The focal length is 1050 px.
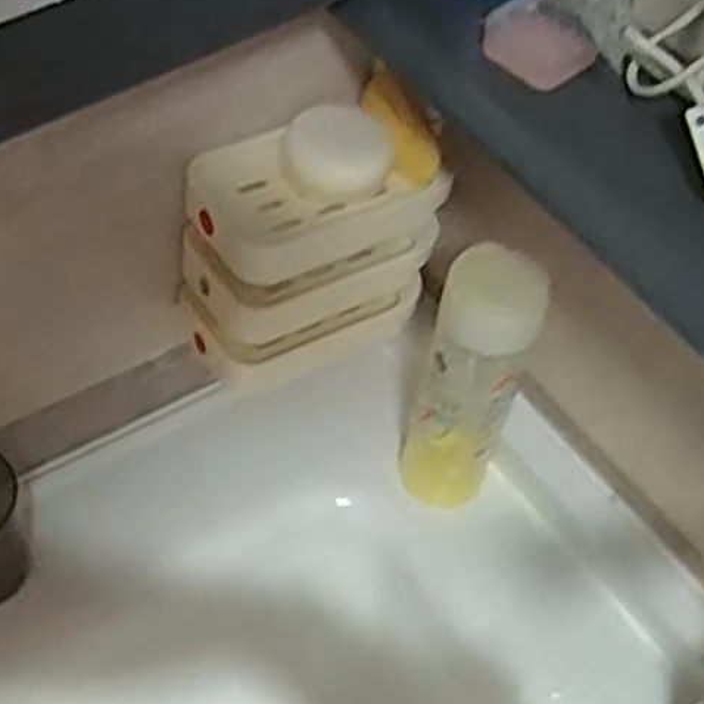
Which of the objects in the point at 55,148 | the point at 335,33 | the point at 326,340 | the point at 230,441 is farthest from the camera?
the point at 230,441

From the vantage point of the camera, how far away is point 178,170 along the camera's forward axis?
0.592 m

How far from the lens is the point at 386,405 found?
753 mm

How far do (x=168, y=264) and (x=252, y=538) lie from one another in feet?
0.648

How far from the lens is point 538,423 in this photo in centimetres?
73.1

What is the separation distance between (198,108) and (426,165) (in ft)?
0.450

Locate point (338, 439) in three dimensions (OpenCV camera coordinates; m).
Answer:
(-0.010, 0.062, 0.741)

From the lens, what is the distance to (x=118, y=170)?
1.838ft

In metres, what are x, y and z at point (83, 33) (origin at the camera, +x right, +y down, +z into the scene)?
(-0.109, -0.129, 0.421)

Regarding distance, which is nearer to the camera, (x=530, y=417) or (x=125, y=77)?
(x=125, y=77)

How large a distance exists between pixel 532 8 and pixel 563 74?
0.127 ft

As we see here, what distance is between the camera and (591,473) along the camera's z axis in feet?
2.352

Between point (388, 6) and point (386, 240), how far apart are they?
138mm

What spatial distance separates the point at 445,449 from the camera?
0.738 metres

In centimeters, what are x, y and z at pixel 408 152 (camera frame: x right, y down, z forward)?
(3.3, -11.6, 61.3)

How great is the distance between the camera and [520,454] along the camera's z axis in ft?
2.400

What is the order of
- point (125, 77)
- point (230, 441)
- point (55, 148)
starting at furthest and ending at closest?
point (230, 441)
point (55, 148)
point (125, 77)

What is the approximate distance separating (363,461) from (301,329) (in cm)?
14.1

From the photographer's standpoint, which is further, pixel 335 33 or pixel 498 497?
pixel 498 497

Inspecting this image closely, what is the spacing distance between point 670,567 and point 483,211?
0.257 metres

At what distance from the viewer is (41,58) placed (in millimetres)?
413

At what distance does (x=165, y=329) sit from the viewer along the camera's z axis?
2.255 ft
